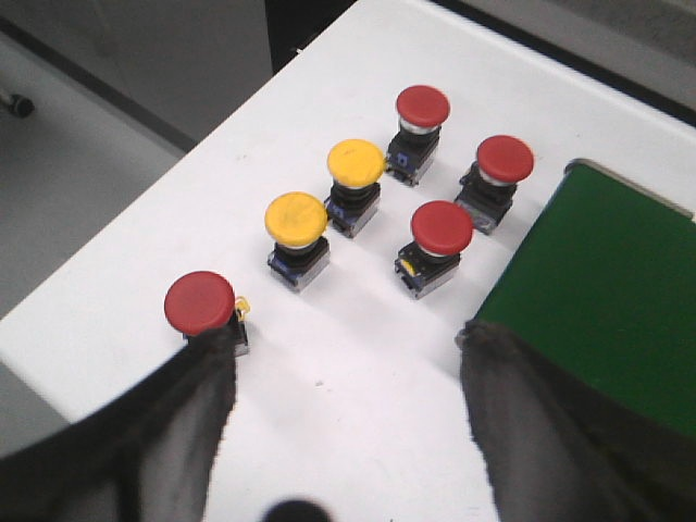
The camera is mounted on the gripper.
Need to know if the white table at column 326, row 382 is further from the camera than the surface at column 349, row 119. No.
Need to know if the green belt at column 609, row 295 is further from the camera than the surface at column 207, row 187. No.
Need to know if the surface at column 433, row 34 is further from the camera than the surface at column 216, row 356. Yes.
